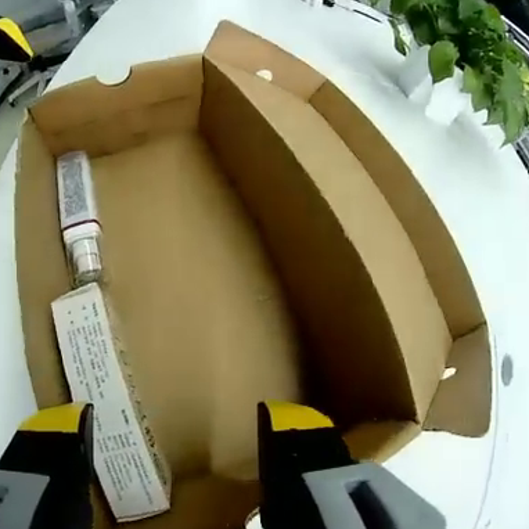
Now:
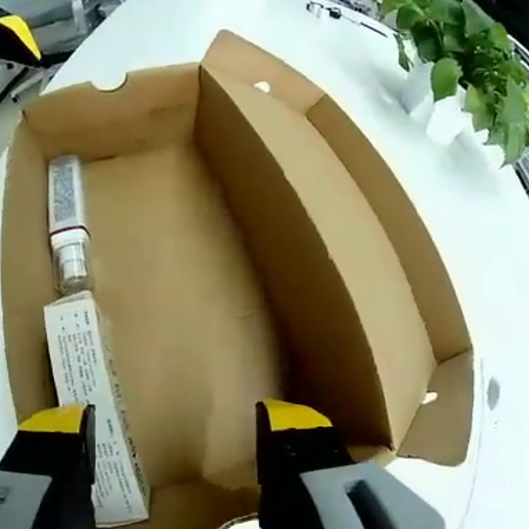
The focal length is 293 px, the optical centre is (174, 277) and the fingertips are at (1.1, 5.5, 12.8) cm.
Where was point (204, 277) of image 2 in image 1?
[217, 265]
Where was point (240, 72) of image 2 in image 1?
[243, 61]
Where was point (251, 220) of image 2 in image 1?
[261, 206]
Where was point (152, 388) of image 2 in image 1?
[168, 376]
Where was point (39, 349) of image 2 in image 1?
[53, 343]
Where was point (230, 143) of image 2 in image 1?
[238, 131]
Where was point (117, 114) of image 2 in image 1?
[122, 108]
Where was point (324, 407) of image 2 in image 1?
[335, 397]
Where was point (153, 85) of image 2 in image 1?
[157, 77]
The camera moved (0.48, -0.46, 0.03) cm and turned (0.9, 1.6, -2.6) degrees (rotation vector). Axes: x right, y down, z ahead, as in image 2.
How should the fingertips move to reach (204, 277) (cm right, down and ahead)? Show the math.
Same point in image 1: (217, 265)
Lens distortion: small
With the camera's turn undone = (217, 265) rotated by (-0.9, -1.6, 2.6) degrees = (209, 271)
Parallax in y = 271 - 277 = -6 px, too small to triangulate
Estimated depth ≈ 21.3 cm
Right of the camera = (x - centre x) * depth / focal length = (204 - 174) * 21.3 / 293 = 2.2 cm
Down from the camera = (y - centre y) * depth / focal length = (277 - 277) * 21.3 / 293 = 0.0 cm
From the fingertips = (right, down, depth) - fingertips = (2.2, 0.0, 21.3) - (1.1, 5.5, 12.8) = (1.1, -5.5, 8.5) cm
Would closing now pinch that exact spot? no
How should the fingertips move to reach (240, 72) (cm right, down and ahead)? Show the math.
Same point in image 1: (243, 61)
Lens distortion: too large to triangulate
Estimated depth ≈ 20.9 cm
Right of the camera ≈ 5.9 cm
Down from the camera ≈ -18.3 cm
From the fingertips = (right, down, depth) - fingertips = (5.9, -18.3, 20.9) - (1.1, 5.5, 12.8) = (4.8, -23.8, 8.1) cm
Would closing now pinch that exact spot? no
